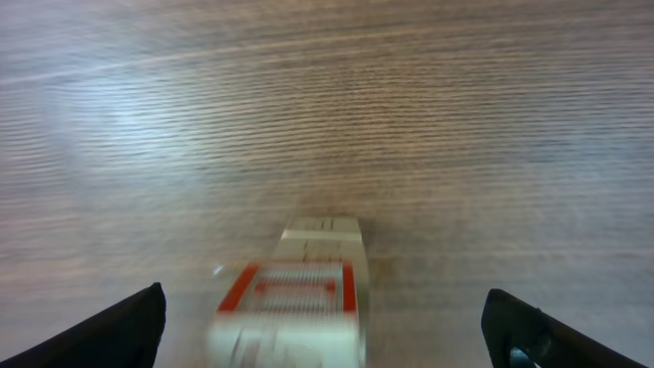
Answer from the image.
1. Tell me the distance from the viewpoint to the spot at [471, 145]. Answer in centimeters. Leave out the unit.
14.8
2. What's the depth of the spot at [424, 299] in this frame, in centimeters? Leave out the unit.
15.9
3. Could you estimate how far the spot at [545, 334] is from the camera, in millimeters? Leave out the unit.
69
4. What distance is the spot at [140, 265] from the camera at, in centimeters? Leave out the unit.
16.2
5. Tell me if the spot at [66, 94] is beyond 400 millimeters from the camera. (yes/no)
no
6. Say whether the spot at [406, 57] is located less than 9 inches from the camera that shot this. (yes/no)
yes
